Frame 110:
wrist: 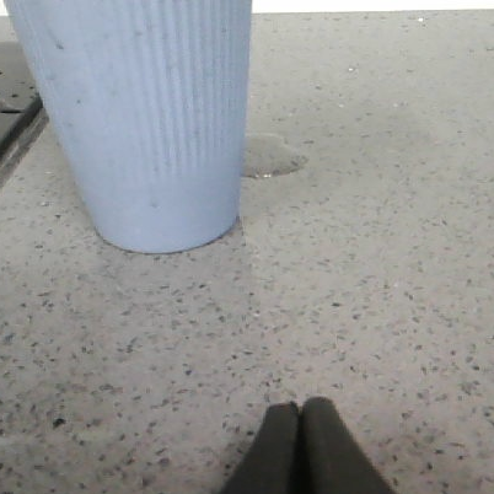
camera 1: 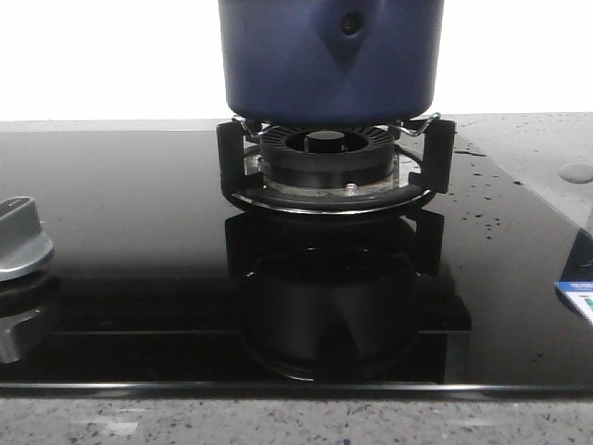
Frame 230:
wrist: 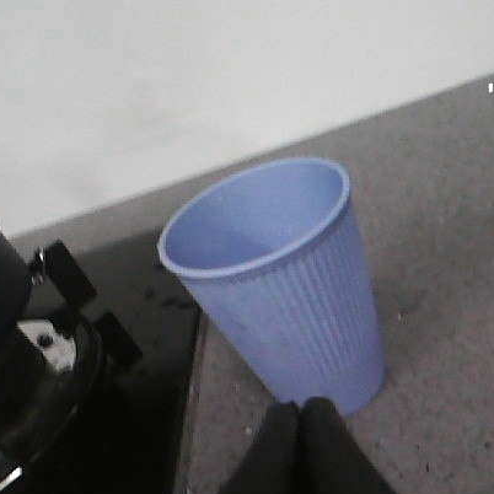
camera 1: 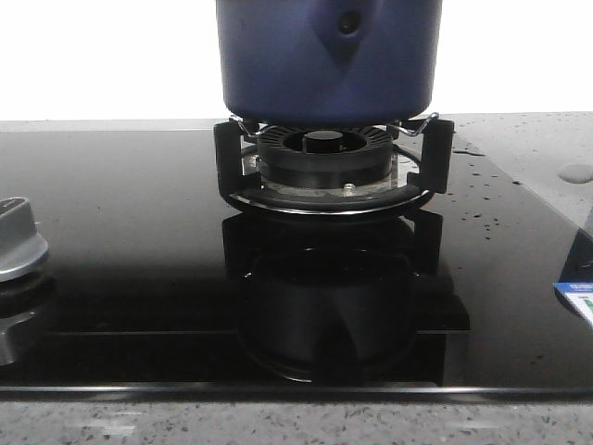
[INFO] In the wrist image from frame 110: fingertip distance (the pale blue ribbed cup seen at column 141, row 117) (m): 0.12
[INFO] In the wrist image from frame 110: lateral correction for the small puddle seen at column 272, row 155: left
